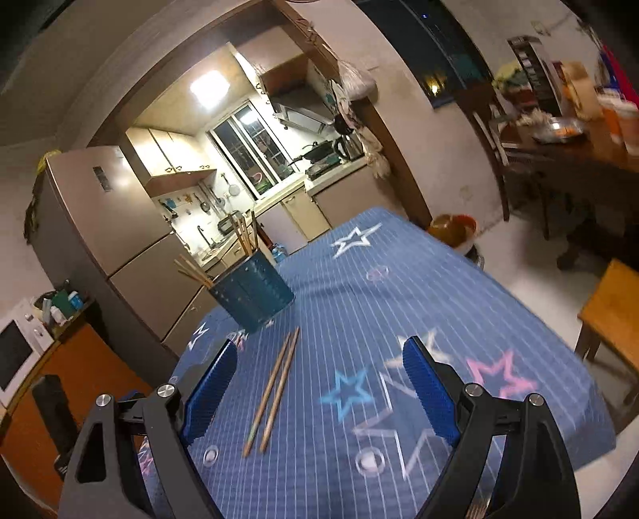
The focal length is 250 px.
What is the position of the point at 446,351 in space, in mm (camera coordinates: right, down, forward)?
(136, 84, 228)

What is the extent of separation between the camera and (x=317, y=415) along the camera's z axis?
10.11 inches

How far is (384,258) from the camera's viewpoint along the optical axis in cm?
46.1

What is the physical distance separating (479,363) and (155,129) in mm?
3041

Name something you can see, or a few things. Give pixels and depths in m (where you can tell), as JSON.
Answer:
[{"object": "holder", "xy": [252, 298], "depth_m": 0.513}, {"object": "red bowl", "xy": [453, 228], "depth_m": 1.165}, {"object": "fridge", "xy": [120, 240], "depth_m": 0.827}, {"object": "wooden stool", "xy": [611, 311]}]

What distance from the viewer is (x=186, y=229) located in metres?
2.417

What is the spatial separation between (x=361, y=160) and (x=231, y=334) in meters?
1.372

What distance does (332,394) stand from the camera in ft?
0.893

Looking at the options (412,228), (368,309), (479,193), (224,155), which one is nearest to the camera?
(368,309)

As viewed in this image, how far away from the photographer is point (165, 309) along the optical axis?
3.081 ft

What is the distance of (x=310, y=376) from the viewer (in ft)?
1.053

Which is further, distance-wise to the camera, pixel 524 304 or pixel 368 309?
pixel 368 309

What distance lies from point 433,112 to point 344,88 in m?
0.550

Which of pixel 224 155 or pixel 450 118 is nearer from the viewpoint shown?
pixel 450 118

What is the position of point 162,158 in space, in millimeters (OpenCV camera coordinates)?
(-1494, -1090, 1821)

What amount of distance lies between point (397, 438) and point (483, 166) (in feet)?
5.607

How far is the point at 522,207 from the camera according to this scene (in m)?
1.317

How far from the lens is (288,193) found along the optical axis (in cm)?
295.7
